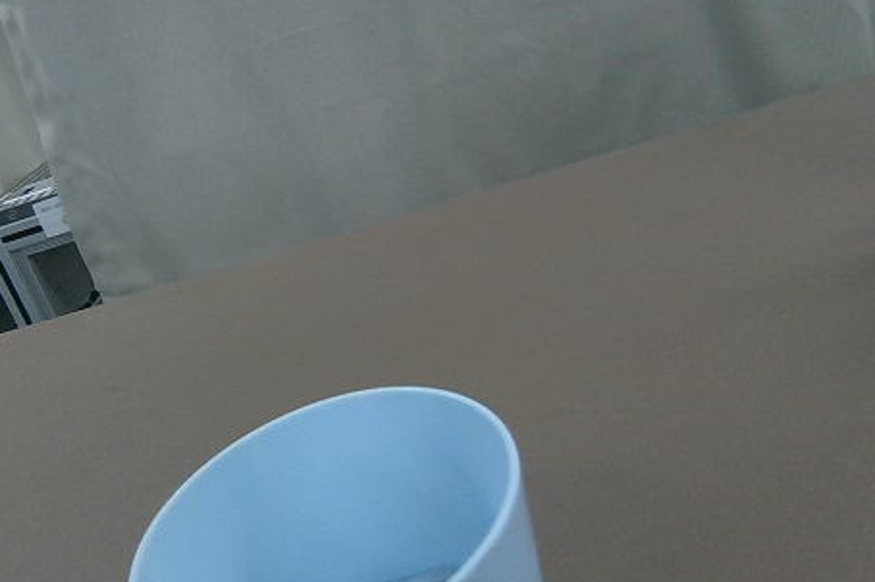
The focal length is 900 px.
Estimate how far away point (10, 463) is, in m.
0.425
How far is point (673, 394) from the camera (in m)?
0.306
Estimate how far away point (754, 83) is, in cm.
106.6
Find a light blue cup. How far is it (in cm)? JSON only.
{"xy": [357, 492], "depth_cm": 20.8}
